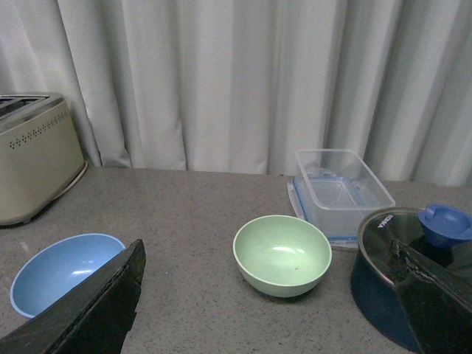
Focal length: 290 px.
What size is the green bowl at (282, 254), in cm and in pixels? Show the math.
Actual size ≈ 12.8 cm
Edge pixels: (234, 256), (331, 256)
Size in pixels = 331 - 234 = 97 px
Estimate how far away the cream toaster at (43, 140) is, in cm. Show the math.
Actual size ≈ 23.0 cm
Edge pixels: (43, 94), (43, 207)
Size in pixels = 207 - 94 = 113 px
Depth = focal length × actual size / size in pixels = 290 × 23.0 / 113 = 59.0 cm
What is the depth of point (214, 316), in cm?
37.1
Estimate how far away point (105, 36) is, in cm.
57.0
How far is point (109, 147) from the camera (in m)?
0.664
